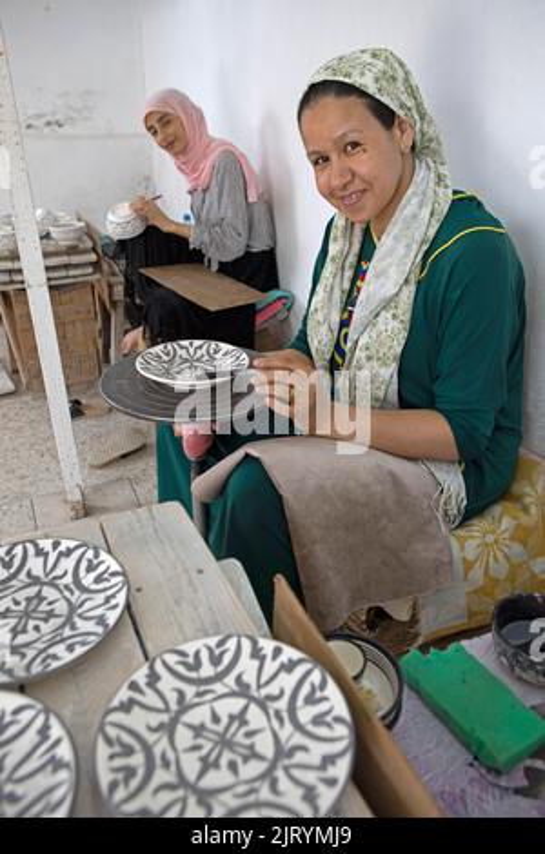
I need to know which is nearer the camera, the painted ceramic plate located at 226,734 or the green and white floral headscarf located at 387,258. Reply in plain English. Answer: Depth-wise, of the painted ceramic plate located at 226,734 and the green and white floral headscarf located at 387,258, the nearer is the painted ceramic plate.
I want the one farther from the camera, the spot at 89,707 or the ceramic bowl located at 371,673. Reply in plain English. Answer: As for the spot at 89,707 and the ceramic bowl located at 371,673, the farther away is the ceramic bowl located at 371,673.
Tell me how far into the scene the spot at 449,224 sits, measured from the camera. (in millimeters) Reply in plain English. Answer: The spot at 449,224 lies at roughly 1559 mm from the camera.
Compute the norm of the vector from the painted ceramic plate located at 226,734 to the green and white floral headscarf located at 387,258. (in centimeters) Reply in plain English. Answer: The green and white floral headscarf located at 387,258 lies at a distance from the painted ceramic plate located at 226,734 of about 96.9 cm.
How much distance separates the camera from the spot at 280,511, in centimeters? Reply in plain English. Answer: Looking through the camera, the spot at 280,511 is about 152.9 cm away.
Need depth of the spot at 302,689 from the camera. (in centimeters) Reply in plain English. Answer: The distance from the camera to the spot at 302,689 is 92.7 cm.
